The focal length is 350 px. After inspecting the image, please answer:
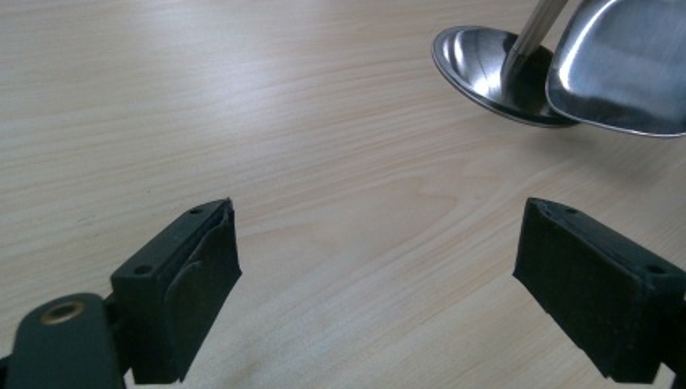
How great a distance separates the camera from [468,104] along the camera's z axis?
0.886 ft

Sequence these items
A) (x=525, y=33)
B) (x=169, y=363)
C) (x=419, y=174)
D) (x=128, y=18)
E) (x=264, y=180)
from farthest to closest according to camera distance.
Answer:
(x=525, y=33)
(x=128, y=18)
(x=419, y=174)
(x=264, y=180)
(x=169, y=363)

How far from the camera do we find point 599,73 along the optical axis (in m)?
0.23

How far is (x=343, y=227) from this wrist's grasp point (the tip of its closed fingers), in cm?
7.0

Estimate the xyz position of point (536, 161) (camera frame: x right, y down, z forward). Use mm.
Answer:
(134, -23, 243)

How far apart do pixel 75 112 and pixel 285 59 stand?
139mm

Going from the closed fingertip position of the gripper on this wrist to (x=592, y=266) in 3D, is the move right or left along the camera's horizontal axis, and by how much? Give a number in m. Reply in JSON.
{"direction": "right", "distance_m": 0.041}

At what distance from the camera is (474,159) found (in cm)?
23.2

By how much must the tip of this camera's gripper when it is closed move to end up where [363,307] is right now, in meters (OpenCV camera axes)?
(-0.001, 0.043, 0.045)

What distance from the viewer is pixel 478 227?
198mm

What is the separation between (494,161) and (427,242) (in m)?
0.09

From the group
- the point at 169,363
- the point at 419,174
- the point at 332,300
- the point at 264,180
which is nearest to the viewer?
the point at 169,363

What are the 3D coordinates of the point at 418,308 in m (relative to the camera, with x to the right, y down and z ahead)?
(0.035, 0.053, 0.162)

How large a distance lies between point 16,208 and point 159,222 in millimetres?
62

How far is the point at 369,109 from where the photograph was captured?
0.805 feet

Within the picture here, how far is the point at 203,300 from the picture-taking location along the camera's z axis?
0.08 metres

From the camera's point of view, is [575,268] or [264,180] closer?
[575,268]

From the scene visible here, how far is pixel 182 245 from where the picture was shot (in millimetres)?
73

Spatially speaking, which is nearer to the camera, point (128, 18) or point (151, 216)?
point (151, 216)

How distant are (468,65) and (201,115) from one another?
0.22m

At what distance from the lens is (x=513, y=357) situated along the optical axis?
0.16 m

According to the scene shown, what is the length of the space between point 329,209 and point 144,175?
0.10 meters

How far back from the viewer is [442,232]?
19.1 centimetres

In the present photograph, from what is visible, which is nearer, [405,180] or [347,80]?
[405,180]

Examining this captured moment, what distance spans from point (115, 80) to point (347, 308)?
0.20 metres

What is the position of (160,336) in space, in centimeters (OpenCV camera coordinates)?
(-3.4, 2.6, 6.5)

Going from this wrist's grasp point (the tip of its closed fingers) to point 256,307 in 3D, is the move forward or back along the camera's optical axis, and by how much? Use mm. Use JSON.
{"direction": "forward", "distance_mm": 37}
